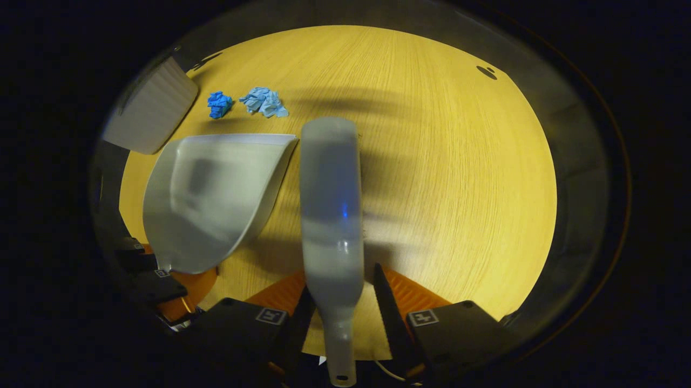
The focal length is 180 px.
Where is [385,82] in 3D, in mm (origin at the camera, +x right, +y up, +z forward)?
(44, 149, 150)

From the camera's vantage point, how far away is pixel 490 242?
4.91 inches

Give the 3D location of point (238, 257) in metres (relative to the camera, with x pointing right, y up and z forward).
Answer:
(-0.104, -0.065, 0.134)

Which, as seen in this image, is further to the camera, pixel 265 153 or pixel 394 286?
pixel 265 153

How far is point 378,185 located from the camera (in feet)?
0.448

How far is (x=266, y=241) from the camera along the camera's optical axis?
0.135m

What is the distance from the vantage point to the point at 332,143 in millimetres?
95

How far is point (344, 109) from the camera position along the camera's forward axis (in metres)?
0.147

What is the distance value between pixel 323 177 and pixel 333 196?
1.3 centimetres

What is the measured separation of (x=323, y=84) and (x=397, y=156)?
0.124 meters

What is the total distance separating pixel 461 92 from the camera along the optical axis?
147mm

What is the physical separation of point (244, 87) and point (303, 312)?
0.937 ft

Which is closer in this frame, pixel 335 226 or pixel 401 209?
pixel 335 226

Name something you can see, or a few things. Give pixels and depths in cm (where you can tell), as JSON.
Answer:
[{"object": "dustpan", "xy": [210, 199], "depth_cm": 14.2}, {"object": "scraps", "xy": [219, 103], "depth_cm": 13.2}, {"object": "grey broom", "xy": [330, 194], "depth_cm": 9.4}, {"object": "bin", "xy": [151, 110]}]

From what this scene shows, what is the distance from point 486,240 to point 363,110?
18.9 centimetres

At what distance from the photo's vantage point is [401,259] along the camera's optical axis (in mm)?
128

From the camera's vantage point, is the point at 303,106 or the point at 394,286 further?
the point at 303,106

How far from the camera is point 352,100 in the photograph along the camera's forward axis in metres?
0.148
